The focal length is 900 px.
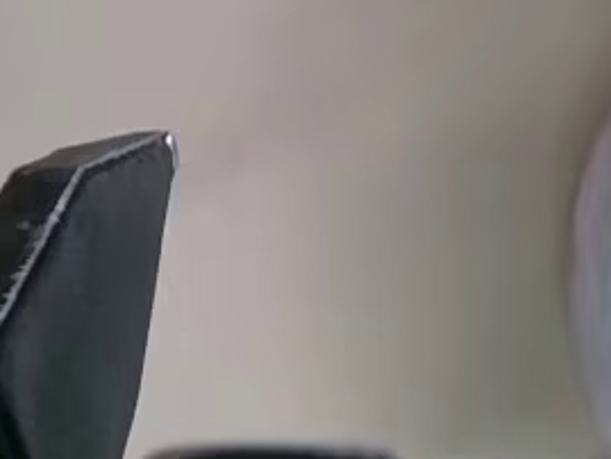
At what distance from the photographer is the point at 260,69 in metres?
0.156

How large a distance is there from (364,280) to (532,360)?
0.037 m

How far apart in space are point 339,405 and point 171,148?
0.079 m

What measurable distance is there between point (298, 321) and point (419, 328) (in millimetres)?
23

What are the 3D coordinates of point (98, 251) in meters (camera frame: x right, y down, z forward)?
(-0.018, 0.002, 0.081)

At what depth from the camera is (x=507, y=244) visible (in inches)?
6.58

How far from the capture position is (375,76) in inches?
6.23

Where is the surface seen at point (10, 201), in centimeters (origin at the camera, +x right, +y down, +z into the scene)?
(-2.4, -0.3, 7.7)

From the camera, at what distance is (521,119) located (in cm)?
16.2

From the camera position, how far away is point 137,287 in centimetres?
9.2

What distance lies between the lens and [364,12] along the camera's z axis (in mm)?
155

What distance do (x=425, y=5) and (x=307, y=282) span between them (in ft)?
0.178

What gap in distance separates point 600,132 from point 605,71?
0.038ft

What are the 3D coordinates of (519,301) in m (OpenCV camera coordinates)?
(0.041, 0.013, 0.170)

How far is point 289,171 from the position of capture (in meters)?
0.161

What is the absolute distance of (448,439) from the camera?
175mm

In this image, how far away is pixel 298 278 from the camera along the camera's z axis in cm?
16.5
